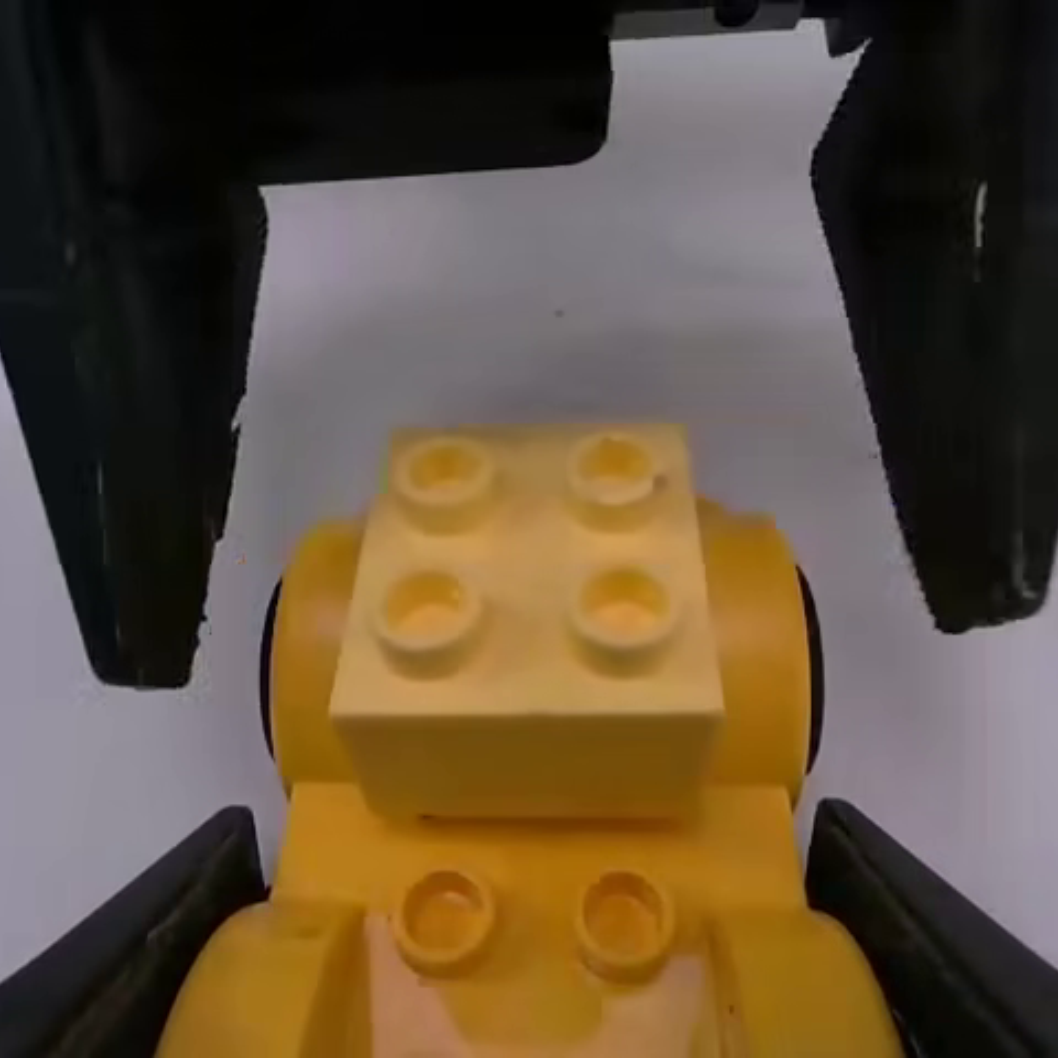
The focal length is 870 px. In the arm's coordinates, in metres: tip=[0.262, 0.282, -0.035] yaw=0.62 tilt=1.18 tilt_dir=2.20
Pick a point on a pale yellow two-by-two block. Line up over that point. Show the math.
Pale yellow two-by-two block: at (525, 748)
Where the gripper would land: (537, 856)
Gap right in the image ≈ 0.000 m
Gap up in the image ≈ -0.004 m
Image right, in the arm's axes = (cos(yaw), sin(yaw)) = (cos(0.62), sin(0.62)) = (0.814, 0.581)
Image up, in the arm's axes = (-sin(yaw), cos(yaw)) = (-0.581, 0.814)
Move = gap right × image right + gap up × image up = 0.000 × (0.814, 0.581) + (-0.004) × (-0.581, 0.814) = (0.002, -0.003) m
Target = tip + move = (0.262, 0.282) + (0.002, -0.003) = (0.264, 0.279) m
Length of the move = √(0.002² + (-0.003)²) = 0.004 m
Lined up before the move (within 0.02 m)? 0.004 < 0.02, so yes
